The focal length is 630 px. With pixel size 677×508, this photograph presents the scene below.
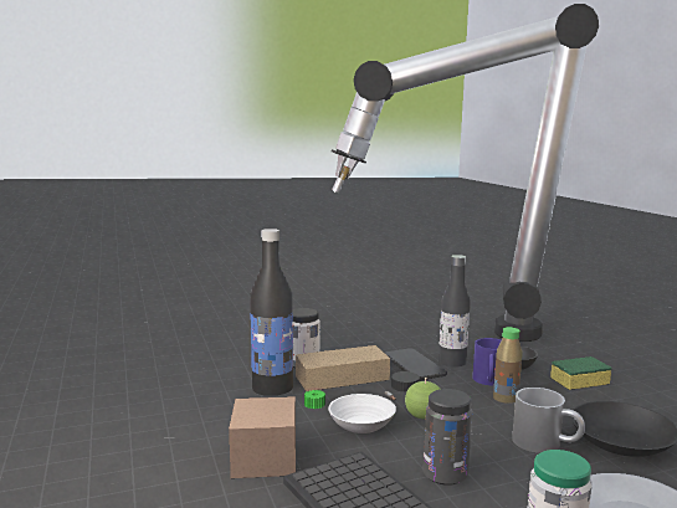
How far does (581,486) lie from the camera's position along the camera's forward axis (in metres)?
0.660

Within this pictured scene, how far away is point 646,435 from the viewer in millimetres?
985

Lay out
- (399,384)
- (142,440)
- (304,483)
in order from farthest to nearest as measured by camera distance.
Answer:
1. (399,384)
2. (142,440)
3. (304,483)

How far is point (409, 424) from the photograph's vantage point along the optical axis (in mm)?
1046

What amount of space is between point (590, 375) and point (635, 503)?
1.326ft

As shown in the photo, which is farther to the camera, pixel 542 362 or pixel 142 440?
pixel 542 362

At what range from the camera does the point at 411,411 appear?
1049mm

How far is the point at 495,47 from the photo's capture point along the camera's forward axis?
4.478 feet

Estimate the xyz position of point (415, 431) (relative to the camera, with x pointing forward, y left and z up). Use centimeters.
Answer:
(102.0, -12.8, -29.4)

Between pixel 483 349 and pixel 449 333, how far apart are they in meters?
0.107

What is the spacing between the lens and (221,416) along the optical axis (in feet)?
3.540

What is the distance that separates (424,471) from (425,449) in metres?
0.036

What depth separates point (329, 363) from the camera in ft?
3.918

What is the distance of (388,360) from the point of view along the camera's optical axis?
1.220 meters

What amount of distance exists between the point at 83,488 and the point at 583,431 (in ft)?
2.378

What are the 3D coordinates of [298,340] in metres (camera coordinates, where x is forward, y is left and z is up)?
(1.268, 0.078, -0.176)

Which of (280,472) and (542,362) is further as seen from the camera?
(542,362)
